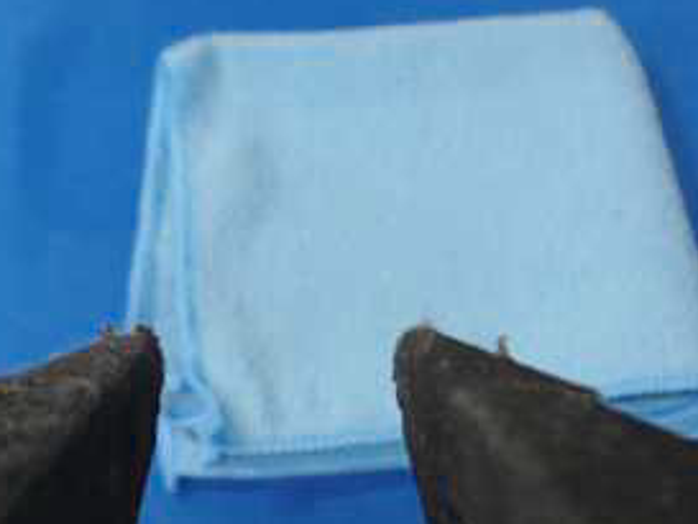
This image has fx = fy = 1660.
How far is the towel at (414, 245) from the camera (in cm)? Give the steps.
True size ≈ 15.1 cm
Opposite edges: (132, 265), (691, 226)
Size in the image = √((691 - 132)² + (265 - 226)²) = 560 px
Depth = focal length · true size / size in the image = 1660 · 15.1 / 560 = 44.8 cm
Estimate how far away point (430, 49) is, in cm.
49.1
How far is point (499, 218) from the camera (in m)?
0.45
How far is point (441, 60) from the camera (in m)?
0.49
